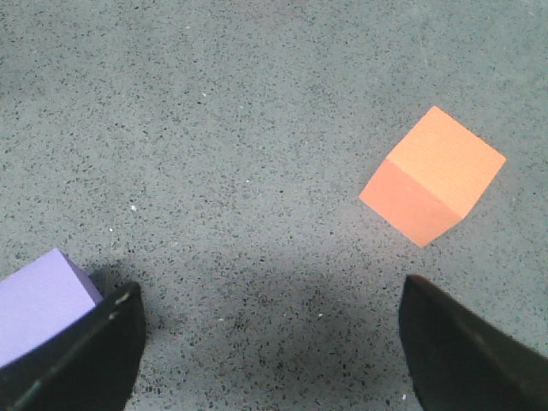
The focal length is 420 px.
**From the camera's view, does putting your hand on the right side of the lilac cube near 50,293 and pushing move the lilac cube near 50,293 toward the orange cube near 431,180?**
No

**To make space for a caption beside the orange cube near 431,180, away from the lilac cube near 50,293, should the image be padded on the right or left edge?**
Right

